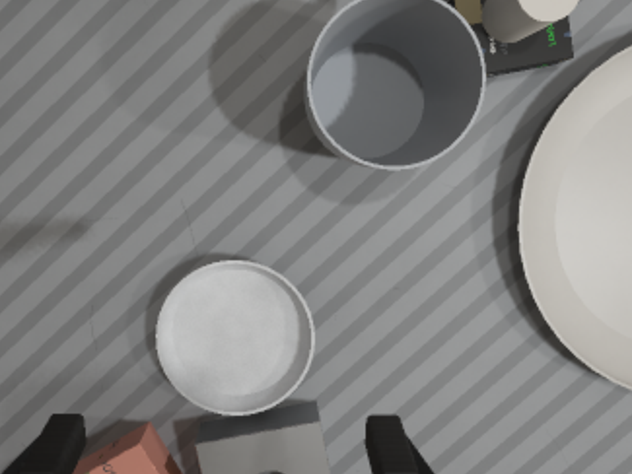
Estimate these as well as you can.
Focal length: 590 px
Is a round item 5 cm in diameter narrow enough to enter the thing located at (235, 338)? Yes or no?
Yes.

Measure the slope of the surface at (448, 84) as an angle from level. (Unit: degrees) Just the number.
87

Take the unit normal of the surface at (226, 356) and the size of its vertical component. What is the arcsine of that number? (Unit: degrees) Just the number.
90

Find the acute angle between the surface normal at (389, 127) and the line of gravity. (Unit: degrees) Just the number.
0

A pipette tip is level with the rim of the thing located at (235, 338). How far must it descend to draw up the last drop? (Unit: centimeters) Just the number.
1

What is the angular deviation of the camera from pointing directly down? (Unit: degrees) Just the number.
8

